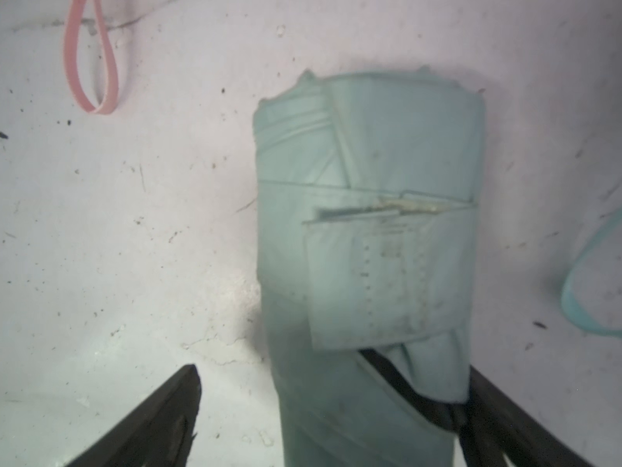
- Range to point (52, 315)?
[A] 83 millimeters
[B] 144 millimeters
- B
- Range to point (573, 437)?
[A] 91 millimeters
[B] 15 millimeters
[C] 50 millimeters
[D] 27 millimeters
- A
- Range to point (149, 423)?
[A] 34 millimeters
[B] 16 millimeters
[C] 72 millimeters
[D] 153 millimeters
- C
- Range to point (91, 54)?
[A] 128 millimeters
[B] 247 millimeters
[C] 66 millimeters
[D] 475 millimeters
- A
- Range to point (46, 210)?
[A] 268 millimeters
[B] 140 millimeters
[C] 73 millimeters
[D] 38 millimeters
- B
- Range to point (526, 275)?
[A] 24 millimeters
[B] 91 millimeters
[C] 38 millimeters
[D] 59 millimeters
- B
